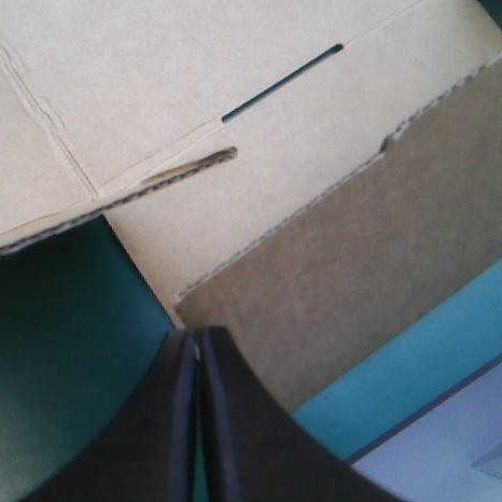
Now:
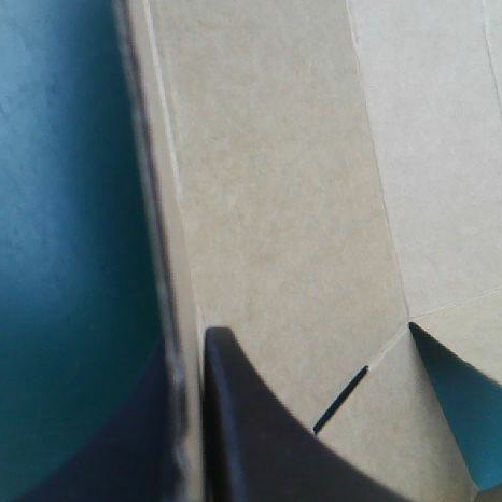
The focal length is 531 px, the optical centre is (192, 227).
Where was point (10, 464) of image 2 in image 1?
out of view
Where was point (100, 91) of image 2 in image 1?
out of view
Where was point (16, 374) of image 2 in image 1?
out of view
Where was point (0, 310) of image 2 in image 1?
out of view
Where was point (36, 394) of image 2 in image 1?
out of view
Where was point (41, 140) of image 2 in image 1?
out of view
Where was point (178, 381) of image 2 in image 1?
on the gripper
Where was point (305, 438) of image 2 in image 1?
on the gripper
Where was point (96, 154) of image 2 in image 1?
out of view
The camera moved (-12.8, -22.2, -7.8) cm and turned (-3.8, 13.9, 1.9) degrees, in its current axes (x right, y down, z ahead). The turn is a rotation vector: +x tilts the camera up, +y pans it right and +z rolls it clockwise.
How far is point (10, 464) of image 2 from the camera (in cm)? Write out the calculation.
Same point in image 1: out of view, so can't triangulate
Depth by eye ~ 25.6 cm
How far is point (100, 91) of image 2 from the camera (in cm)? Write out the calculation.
Same point in image 1: out of view, so can't triangulate
Depth by eye ~ 28.8 cm
